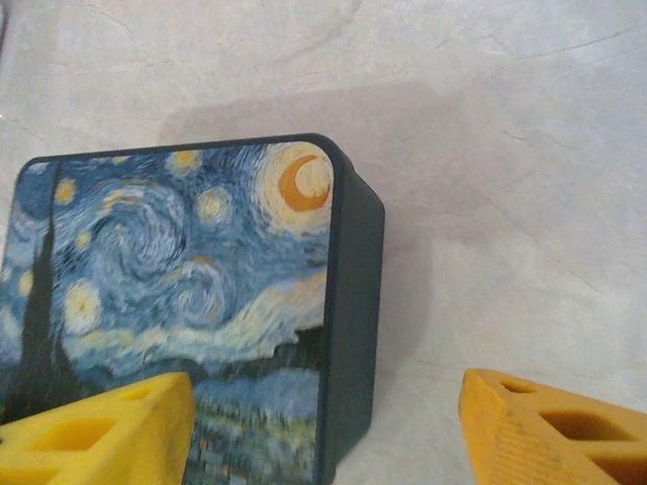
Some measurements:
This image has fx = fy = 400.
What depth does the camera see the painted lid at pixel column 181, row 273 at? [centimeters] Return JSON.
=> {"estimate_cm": 15.1}
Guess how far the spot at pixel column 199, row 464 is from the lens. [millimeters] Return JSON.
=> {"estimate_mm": 137}
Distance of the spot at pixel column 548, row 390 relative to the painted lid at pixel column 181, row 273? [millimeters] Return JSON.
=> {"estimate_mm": 123}
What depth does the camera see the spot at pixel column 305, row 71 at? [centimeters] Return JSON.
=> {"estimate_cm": 23.1}
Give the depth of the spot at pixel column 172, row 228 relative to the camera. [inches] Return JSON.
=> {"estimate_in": 6.1}
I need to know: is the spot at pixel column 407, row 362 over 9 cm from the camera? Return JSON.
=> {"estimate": true}
